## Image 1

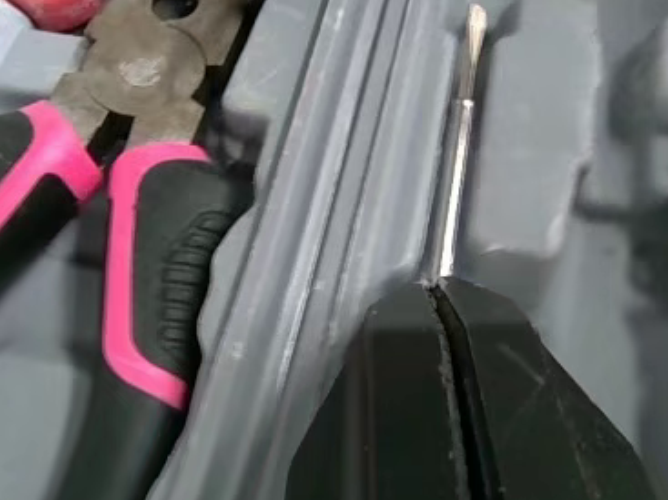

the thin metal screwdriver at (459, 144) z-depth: 11.7 centimeters
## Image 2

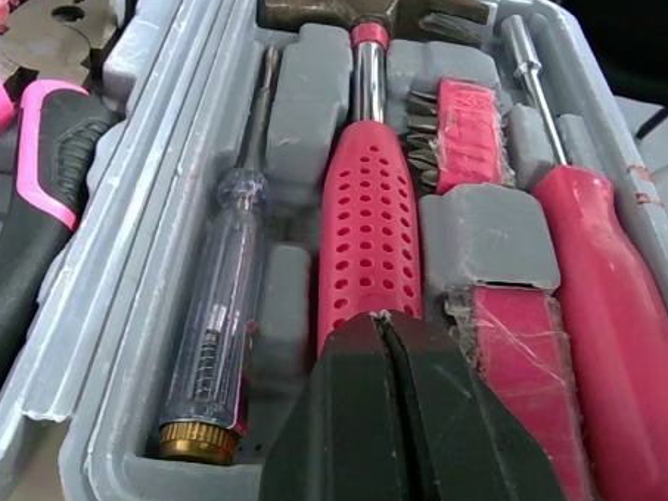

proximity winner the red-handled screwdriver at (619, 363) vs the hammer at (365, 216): The red-handled screwdriver
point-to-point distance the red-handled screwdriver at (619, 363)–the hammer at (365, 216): 5.7 centimeters
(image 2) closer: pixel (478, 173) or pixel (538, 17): Pixel (478, 173)
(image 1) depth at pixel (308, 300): 10.0 centimeters
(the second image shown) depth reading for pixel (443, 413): 6.5 centimeters
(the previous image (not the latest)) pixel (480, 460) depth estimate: 6.2 centimeters
